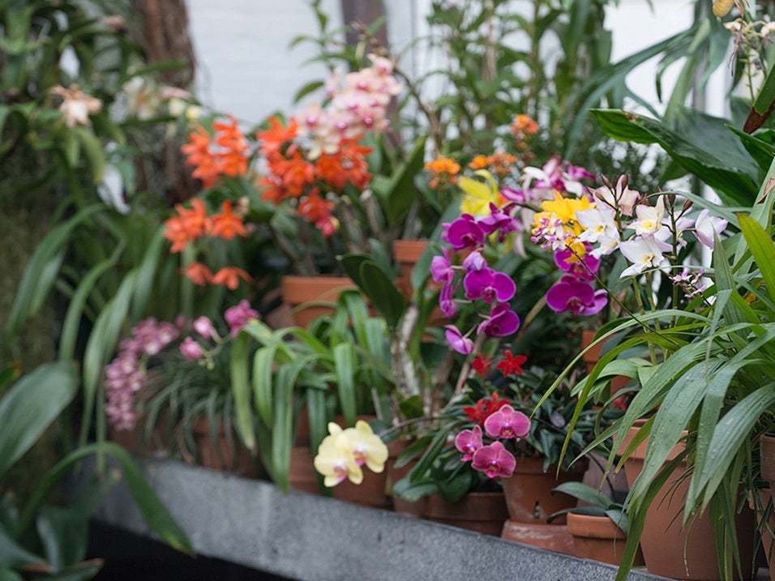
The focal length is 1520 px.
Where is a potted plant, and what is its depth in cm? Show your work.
Position in the image: (597, 523)
Endpoints: (570, 482), (636, 566)
Size in pixels = sqrt((636 - 570)^2 + (566 - 482)^2) = 107 px
Actual size: about 14.8 cm
Distance from the camera = focal length * actual size / size in pixels = 1520 * 14.8 / 107 = 210.2 cm
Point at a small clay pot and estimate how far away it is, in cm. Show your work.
Position in the image: (598, 540)
Endpoints: (567, 521), (643, 565)
Size in pixels = sqrt((643 - 567)^2 + (565 - 521)^2) = 88 px
Actual size: about 12.0 cm
Distance from the camera = focal length * actual size / size in pixels = 1520 * 12.0 / 88 = 207.3 cm
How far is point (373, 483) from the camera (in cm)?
260.5
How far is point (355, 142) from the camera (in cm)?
284.8
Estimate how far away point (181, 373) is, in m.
3.074
